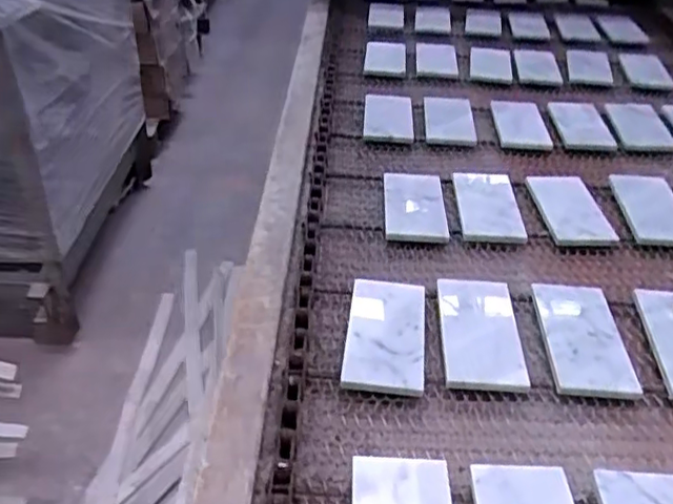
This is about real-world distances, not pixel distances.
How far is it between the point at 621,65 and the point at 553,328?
3.210 ft

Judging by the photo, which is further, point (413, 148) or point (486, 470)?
point (413, 148)

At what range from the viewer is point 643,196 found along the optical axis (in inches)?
39.51

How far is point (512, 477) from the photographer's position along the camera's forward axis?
577mm

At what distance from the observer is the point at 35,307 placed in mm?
1709

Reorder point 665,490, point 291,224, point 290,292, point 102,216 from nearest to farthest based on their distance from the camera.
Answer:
1. point 665,490
2. point 290,292
3. point 291,224
4. point 102,216

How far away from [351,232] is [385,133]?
0.32 m

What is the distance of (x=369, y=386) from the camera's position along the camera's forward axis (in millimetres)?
652

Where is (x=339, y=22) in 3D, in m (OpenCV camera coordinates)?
(0.007, -0.582, 1.750)

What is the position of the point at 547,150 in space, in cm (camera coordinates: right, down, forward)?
(35.8, -17.2, 117.4)

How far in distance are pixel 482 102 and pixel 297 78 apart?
0.40 meters

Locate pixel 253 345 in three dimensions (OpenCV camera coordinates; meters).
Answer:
(-0.084, 0.096, 0.706)

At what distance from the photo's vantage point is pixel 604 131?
1203 millimetres

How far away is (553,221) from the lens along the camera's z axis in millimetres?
936

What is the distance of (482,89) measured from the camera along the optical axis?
4.633 feet

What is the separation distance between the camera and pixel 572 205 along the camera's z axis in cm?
97.3

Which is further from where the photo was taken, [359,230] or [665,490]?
[359,230]

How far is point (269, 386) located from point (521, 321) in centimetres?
29.3

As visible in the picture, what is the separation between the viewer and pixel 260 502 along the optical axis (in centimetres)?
56.1

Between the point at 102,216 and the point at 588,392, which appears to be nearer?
the point at 588,392

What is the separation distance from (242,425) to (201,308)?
133.8 cm

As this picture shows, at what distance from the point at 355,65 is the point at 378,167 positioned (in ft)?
1.56

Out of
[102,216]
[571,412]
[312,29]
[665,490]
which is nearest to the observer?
[665,490]
